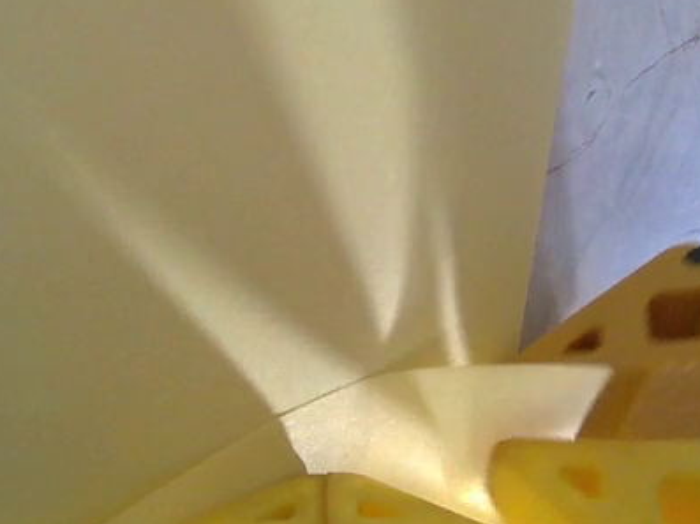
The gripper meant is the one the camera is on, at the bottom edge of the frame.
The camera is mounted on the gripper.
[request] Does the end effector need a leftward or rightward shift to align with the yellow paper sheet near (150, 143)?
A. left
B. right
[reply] A. left
